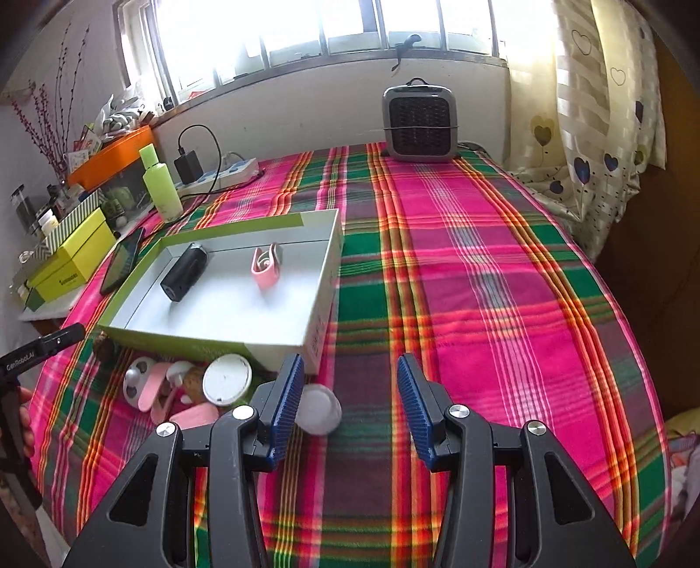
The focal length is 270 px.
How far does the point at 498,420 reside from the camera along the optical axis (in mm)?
125

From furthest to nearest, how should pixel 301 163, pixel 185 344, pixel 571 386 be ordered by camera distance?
pixel 301 163
pixel 185 344
pixel 571 386

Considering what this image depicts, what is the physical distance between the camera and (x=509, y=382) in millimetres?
140

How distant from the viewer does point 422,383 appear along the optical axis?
9.3 cm

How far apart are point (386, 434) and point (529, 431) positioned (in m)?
0.09

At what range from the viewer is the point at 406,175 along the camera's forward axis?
0.36 meters

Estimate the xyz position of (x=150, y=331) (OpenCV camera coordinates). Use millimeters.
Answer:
(-199, 39, 217)

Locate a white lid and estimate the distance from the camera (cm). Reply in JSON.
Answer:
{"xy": [322, 411], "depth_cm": 13.4}

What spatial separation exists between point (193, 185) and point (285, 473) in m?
0.55

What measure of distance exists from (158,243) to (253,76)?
48.8 cm

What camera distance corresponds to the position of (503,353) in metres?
0.15

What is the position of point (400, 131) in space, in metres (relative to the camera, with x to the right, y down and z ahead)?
(0.082, -0.252, 0.360)

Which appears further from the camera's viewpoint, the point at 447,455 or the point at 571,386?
the point at 571,386

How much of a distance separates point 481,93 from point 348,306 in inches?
25.30

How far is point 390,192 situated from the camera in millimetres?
323

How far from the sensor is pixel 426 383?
3.64 inches

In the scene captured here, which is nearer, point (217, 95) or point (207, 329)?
point (207, 329)

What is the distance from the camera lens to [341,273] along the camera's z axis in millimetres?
232
